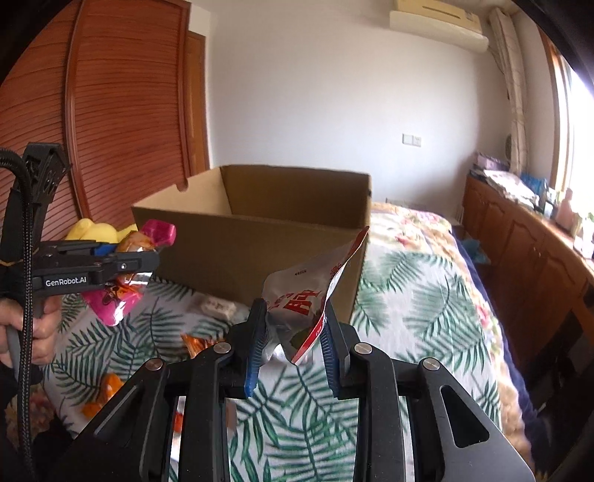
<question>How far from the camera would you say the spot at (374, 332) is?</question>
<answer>23.4 cm</answer>
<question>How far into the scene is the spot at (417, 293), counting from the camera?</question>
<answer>28.0 cm</answer>
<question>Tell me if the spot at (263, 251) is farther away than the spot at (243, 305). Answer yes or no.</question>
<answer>no</answer>
